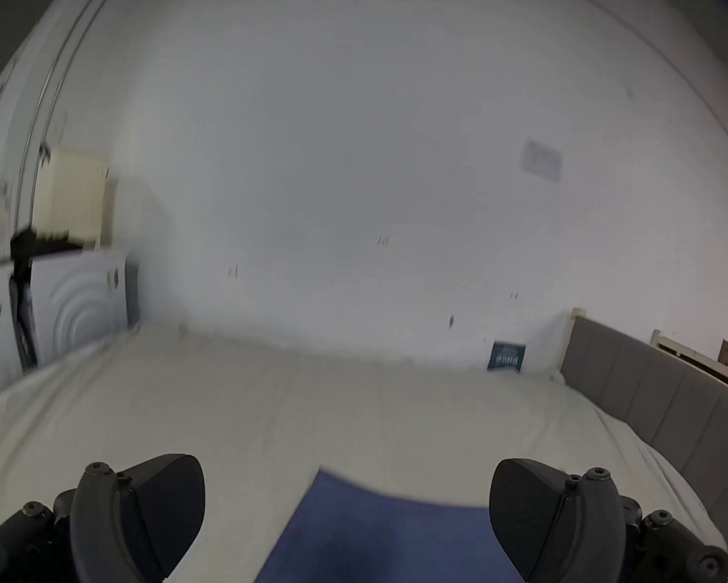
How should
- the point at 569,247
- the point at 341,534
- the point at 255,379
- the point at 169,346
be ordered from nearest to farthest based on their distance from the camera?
the point at 341,534 < the point at 255,379 < the point at 169,346 < the point at 569,247

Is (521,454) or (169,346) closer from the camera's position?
(521,454)

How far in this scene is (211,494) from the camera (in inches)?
13.35

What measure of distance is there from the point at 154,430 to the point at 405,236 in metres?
1.068

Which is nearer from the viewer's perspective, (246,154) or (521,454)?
(521,454)

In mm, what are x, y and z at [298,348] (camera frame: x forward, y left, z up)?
(1082, 261, -227)

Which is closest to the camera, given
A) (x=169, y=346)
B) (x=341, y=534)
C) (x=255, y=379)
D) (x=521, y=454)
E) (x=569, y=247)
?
(x=341, y=534)

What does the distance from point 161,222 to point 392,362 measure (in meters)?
1.313

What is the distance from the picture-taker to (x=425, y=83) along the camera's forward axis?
1.019 m

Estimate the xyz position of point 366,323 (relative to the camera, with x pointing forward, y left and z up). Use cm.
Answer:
(118.5, -1.2, -13.6)

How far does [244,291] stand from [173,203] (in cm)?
60.7

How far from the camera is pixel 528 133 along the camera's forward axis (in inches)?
40.62

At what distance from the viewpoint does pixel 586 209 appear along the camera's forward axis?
1.066 m

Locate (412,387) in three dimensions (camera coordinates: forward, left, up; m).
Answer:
(0.884, -0.163, -0.315)

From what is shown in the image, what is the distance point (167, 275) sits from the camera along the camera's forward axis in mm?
1199

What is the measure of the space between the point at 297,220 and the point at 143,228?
88.6 centimetres

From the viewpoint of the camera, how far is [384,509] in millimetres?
381

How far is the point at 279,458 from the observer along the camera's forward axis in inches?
18.40

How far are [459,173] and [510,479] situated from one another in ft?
3.965

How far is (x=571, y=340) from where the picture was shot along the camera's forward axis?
3.453 ft

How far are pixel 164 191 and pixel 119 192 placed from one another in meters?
0.398

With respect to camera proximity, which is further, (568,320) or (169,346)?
(568,320)

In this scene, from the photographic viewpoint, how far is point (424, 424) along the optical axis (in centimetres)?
66.1
